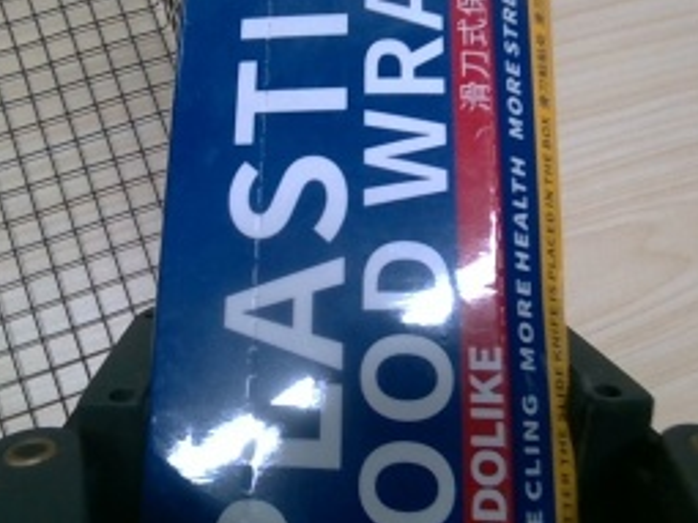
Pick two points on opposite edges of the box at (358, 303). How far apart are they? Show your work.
True span ≈ 5.0 cm
Edge pixels: (157, 303), (559, 303)
Span in the image = 559 - 157 = 402 px
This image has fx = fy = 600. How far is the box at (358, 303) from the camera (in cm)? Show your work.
Distance = focal length · true span / span in the image = 600 · 5.0 / 402 = 7.5 cm
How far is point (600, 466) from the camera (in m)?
0.075
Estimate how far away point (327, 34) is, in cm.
8.1
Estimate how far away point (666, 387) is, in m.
0.265
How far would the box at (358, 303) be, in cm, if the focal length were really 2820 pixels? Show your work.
Distance = focal length · true span / span in the image = 2820 · 5.0 / 402 = 35.1 cm
